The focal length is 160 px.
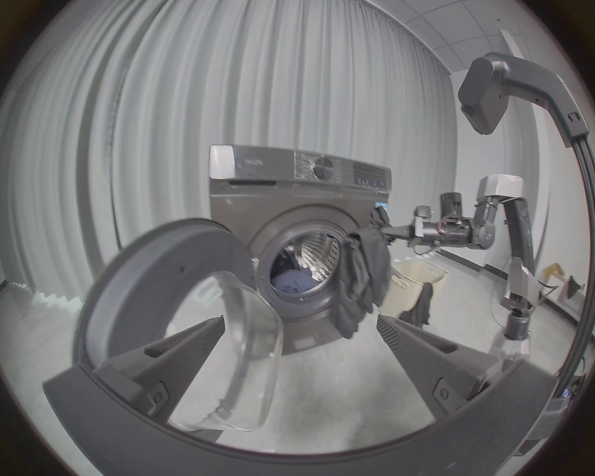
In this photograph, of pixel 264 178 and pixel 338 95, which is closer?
pixel 264 178

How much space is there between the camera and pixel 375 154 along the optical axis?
108.5 centimetres

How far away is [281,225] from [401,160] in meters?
1.371

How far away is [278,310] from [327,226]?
0.338m

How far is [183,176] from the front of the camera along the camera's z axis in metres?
0.745

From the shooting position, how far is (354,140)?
1.009 meters

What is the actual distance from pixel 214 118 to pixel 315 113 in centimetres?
60.1

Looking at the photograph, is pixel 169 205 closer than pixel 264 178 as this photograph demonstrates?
No

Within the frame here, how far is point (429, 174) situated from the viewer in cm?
135.2

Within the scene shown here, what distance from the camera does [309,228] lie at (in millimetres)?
474

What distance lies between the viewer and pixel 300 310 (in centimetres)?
57.1

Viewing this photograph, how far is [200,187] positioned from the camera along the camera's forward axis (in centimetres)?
80.1

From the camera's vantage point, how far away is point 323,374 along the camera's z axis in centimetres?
56.2

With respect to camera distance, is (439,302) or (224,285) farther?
(439,302)

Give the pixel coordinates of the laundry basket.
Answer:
(411,278)

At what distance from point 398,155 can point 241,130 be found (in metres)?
1.246

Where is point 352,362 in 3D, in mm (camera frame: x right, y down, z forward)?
(262, 593, 613)

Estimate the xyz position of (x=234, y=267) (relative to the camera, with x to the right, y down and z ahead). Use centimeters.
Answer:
(-12.3, 5.8, 29.9)
